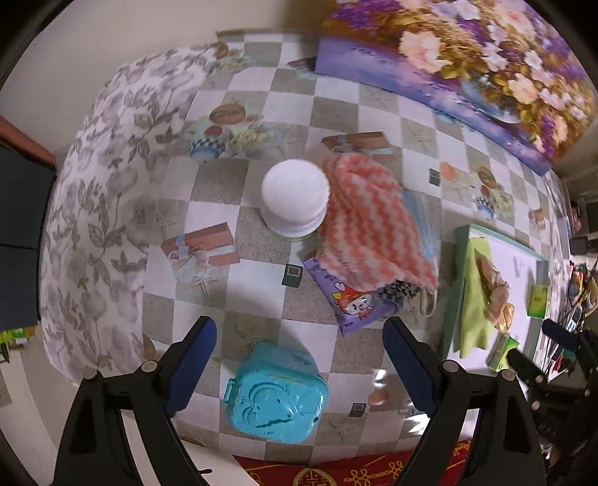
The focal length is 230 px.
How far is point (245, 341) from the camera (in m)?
0.254
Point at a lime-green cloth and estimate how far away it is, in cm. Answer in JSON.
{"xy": [476, 328], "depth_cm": 23.8}
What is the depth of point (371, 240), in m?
0.217
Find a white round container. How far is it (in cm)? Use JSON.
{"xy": [295, 188], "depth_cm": 16.2}
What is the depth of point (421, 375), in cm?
6.9
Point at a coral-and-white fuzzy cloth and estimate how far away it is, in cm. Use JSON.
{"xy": [370, 245], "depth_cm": 21.7}
